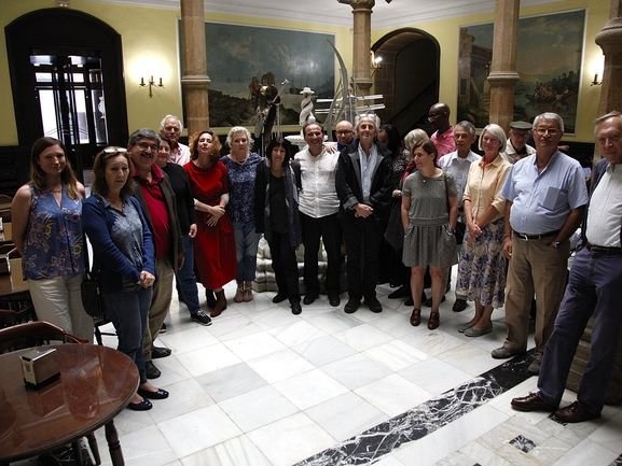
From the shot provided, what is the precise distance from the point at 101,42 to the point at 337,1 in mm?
4913

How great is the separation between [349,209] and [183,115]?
769 cm

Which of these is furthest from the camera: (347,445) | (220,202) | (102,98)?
(102,98)

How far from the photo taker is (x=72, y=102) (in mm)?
10053

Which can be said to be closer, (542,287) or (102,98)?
(542,287)

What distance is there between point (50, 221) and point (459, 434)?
260 cm

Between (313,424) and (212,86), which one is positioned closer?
(313,424)

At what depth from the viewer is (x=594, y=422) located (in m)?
3.01

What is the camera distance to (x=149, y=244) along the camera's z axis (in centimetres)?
316

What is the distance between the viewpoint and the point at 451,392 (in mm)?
3391

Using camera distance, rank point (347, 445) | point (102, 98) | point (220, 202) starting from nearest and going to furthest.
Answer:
point (347, 445), point (220, 202), point (102, 98)

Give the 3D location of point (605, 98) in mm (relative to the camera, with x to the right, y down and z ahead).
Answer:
(1800, -824, 3114)

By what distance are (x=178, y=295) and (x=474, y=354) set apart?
284cm

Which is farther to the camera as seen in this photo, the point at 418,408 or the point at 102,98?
the point at 102,98

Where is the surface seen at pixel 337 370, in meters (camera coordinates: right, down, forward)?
(0.20, 1.00, 3.73)

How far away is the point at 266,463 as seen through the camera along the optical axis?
274 cm

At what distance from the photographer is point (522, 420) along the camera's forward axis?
304cm

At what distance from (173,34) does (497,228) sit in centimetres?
911

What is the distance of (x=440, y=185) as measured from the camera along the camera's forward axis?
4.11 meters

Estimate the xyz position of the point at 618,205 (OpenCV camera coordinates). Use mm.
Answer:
(1646, -150, 2725)

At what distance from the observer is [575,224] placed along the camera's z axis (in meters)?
3.21

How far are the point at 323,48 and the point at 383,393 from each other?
37.0ft

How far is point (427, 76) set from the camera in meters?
15.9
